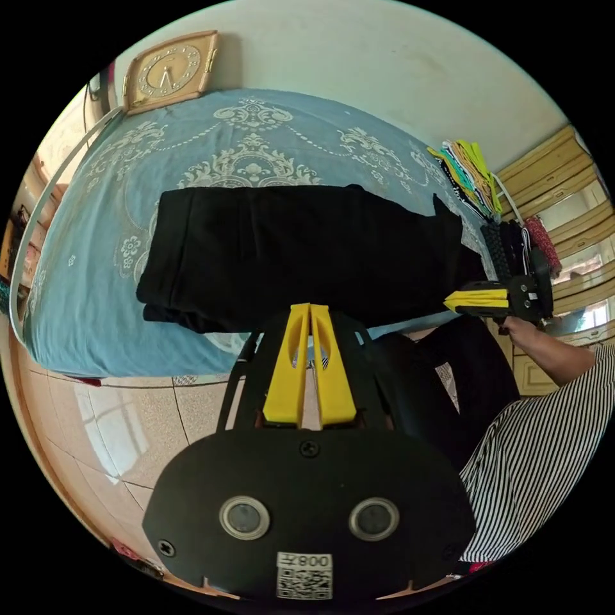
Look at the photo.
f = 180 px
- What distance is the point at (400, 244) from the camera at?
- 43.8 cm.
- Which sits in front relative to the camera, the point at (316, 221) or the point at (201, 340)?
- The point at (201, 340).
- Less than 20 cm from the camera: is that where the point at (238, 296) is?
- No.
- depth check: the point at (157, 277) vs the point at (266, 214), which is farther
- The point at (266, 214).
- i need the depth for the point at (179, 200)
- 26.4 cm.
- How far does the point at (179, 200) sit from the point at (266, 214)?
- 18.8 cm.
